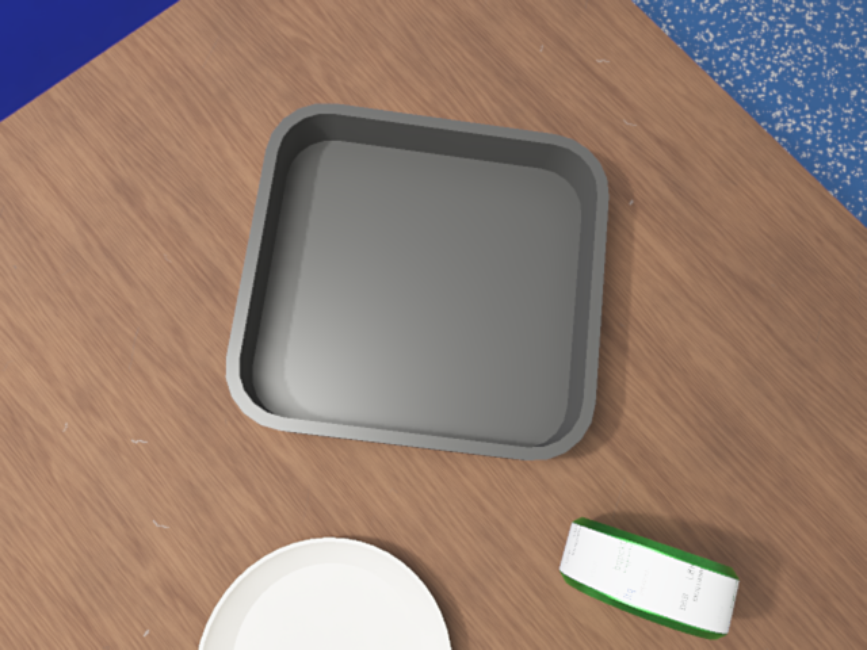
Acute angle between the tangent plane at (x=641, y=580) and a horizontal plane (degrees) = 24
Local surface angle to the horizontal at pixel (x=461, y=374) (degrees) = 0
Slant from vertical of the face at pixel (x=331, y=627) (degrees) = 90
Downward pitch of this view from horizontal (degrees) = 78
